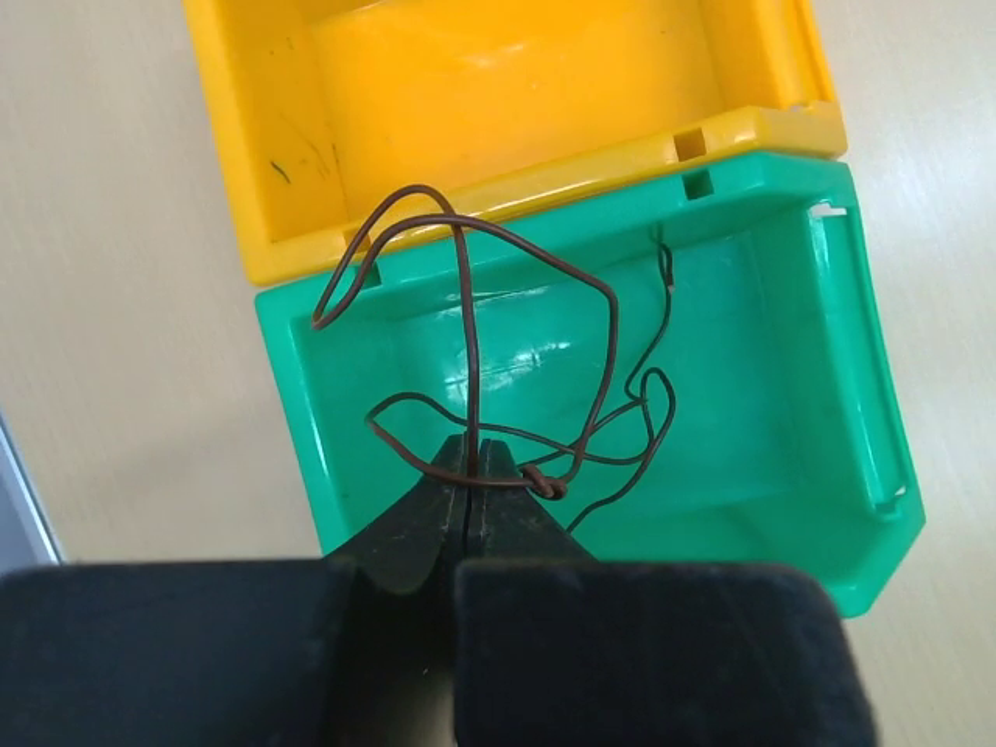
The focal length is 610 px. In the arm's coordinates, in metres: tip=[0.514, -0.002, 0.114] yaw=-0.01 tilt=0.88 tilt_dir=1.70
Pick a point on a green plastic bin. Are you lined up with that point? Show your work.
Green plastic bin: pixel (783, 466)
Spot straight below the gripper: (526, 417)
Gap right in the image ≈ 0.095 m
Gap up in the image ≈ -0.018 m
Image right, in the arm's axes = (cos(yaw), sin(yaw)) = (cos(-0.01), sin(-0.01)) = (1.000, -0.010)
Image up, in the arm's axes = (-sin(yaw), cos(yaw)) = (0.010, 1.000)
Move = gap right · image right + gap up · image up = 0.095 · (1.000, -0.010) + (-0.018) · (0.010, 1.000) = (0.095, -0.019) m
New position = tip + move = (0.514, -0.002) + (0.095, -0.019) = (0.609, -0.021) m
Length of the move = √(0.095² + (-0.019)²) = 0.097 m
Lined up (within 0.02 m)? 0.097 ≥ 0.02, so no
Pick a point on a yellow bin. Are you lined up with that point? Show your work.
Yellow bin: pixel (520, 108)
Spot straight below the gripper: (526, 417)
Gap right in the image ≈ 0.000 m
Gap up in the image ≈ 0.116 m
Image right, in the arm's axes = (cos(yaw), sin(yaw)) = (cos(-0.01), sin(-0.01)) = (1.000, -0.010)
Image up, in the arm's axes = (-sin(yaw), cos(yaw)) = (0.010, 1.000)
Move = gap right · image right + gap up · image up = 0.000 · (1.000, -0.010) + 0.116 · (0.010, 1.000) = (0.001, 0.116) m
New position = tip + move = (0.514, -0.002) + (0.001, 0.116) = (0.515, 0.114) m
Length of the move = √(0.001² + 0.116²) = 0.116 m
Lined up (within 0.02 m)? 0.116 ≥ 0.02, so no
